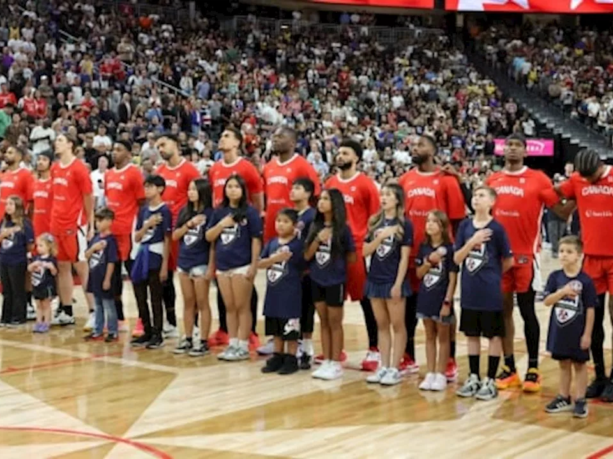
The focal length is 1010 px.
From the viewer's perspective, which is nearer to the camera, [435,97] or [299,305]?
[299,305]

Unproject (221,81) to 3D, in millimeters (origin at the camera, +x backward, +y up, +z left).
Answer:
(-22489, 3289, 1880)

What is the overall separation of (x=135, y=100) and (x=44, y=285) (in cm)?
958

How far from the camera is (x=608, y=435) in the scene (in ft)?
19.0

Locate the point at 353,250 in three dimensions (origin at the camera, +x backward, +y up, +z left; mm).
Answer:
(-7305, -155, -341)

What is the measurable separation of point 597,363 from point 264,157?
1151 centimetres

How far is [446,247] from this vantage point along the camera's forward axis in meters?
6.84

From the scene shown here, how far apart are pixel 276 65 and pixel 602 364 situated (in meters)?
19.9

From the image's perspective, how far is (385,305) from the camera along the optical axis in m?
7.13

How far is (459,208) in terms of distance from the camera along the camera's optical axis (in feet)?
23.7

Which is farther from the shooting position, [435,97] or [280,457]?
[435,97]

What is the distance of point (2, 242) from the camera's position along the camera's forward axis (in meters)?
9.51

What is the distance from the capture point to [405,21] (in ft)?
103

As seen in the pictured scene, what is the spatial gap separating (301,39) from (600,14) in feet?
35.2

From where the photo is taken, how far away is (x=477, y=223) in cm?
665

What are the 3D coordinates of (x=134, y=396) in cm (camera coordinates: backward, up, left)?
(-675, -112, 115)

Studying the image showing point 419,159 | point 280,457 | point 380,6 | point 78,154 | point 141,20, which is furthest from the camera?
point 380,6

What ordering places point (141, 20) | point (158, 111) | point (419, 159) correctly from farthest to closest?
point (141, 20)
point (158, 111)
point (419, 159)

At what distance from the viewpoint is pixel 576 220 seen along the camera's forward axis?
47.6 ft

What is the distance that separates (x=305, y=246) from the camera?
734cm

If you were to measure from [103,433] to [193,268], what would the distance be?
2408 millimetres

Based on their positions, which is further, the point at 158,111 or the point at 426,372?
the point at 158,111

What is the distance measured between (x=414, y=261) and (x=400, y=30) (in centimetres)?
2402
